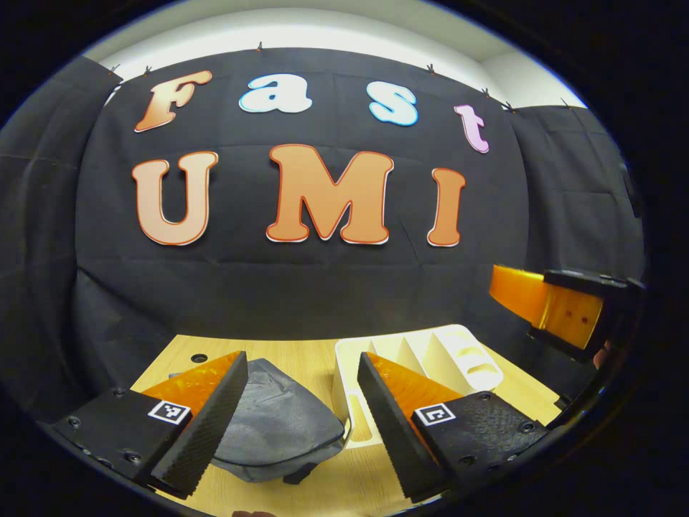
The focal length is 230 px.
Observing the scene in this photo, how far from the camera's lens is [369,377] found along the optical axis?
0.122 meters

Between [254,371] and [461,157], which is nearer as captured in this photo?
[254,371]

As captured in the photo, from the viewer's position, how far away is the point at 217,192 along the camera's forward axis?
0.546m

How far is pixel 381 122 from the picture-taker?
60.9 centimetres

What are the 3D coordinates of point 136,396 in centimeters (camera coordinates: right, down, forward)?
(-8.3, 6.8, 4.8)

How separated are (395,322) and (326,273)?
35.4cm

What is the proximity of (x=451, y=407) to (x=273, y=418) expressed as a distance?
0.459 m

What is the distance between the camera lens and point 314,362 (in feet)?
2.053

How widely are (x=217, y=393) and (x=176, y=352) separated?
2.397ft

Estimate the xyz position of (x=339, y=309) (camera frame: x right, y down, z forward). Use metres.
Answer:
(-0.014, 0.191, 0.747)

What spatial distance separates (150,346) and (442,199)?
4.156 ft

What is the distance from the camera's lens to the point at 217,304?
0.643 m

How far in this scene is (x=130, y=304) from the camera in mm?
549

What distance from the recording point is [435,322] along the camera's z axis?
86.4 cm

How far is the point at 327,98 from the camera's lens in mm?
556

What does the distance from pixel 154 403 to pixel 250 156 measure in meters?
0.666

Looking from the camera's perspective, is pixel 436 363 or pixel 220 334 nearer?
pixel 436 363

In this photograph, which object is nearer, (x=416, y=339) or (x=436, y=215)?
(x=416, y=339)

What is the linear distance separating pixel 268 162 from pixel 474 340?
0.778 m

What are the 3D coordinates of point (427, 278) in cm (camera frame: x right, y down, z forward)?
(30.3, 8.1, 79.1)

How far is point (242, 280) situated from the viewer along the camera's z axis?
0.637m
